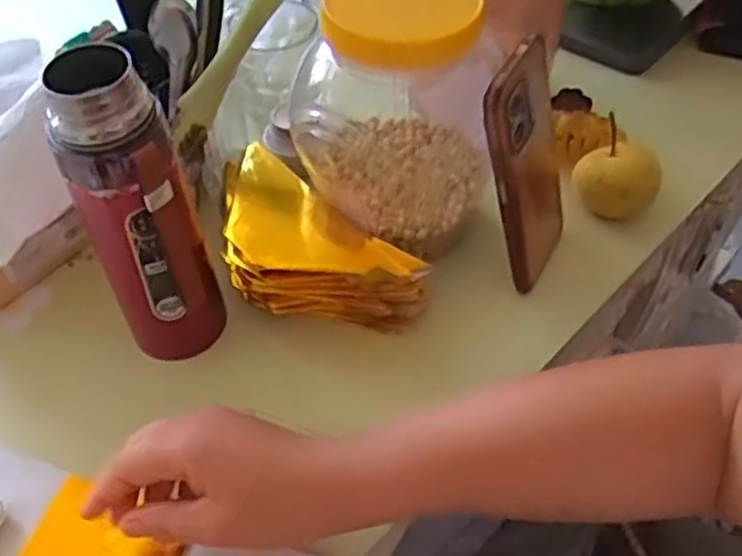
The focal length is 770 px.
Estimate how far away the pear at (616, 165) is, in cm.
57.4
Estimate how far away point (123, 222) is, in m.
0.432
